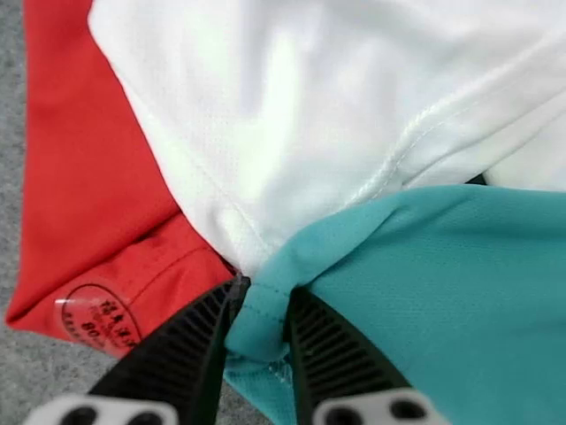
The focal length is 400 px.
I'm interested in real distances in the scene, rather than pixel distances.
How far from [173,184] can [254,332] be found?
0.168ft

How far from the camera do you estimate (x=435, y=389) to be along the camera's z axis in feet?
0.44

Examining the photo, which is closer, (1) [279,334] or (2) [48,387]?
(1) [279,334]

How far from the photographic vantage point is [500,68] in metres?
0.13

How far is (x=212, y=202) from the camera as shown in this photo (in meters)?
0.13

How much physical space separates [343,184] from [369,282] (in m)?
0.03

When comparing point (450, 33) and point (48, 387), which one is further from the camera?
point (48, 387)

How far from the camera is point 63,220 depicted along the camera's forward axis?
0.418 ft

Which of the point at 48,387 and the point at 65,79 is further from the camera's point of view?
the point at 48,387

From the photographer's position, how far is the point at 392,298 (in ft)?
0.43

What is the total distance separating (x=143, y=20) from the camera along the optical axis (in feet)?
0.39

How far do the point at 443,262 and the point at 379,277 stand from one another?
0.02 meters

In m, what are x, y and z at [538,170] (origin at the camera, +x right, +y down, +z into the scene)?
(0.093, -0.013, 0.142)

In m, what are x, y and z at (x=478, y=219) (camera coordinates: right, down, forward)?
(0.065, 0.003, 0.128)

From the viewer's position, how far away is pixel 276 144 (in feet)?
0.41

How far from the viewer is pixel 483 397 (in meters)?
0.14

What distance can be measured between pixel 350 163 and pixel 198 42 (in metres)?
0.06

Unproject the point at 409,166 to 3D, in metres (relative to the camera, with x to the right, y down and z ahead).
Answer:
(0.046, -0.014, 0.137)

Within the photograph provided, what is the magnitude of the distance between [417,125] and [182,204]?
0.265 feet

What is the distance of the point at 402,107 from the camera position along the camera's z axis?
0.435 feet
